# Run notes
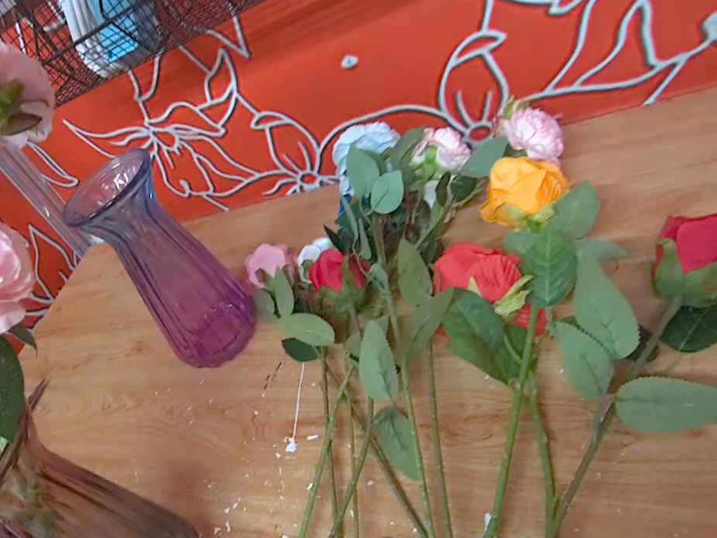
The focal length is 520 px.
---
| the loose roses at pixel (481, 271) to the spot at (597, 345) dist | 3.9 inches |
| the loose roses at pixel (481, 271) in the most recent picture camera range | 17.8 inches |
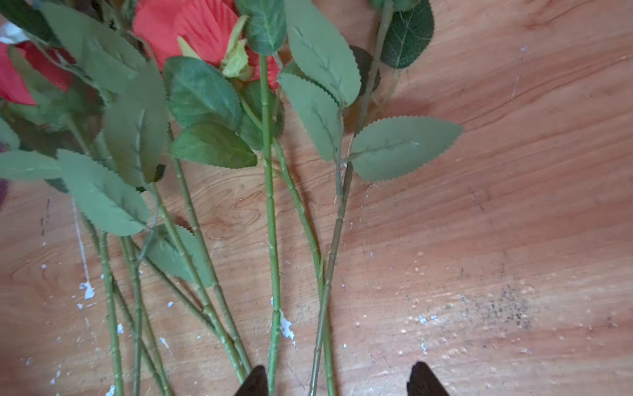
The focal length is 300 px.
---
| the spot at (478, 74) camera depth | 6.9 inches |
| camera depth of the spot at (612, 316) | 5.4 inches |
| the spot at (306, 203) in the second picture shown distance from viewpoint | 8.0 inches |
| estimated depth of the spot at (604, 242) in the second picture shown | 5.6 inches |
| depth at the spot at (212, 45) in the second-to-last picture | 25.0 inches |
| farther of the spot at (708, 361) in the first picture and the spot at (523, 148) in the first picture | the spot at (523, 148) in the first picture |
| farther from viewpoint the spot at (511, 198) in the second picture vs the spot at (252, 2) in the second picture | the spot at (252, 2) in the second picture |
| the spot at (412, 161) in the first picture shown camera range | 21.5 inches |
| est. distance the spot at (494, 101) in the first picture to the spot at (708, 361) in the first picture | 13.5 inches |
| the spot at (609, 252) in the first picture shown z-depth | 17.0 inches |
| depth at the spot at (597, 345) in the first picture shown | 15.2 inches |
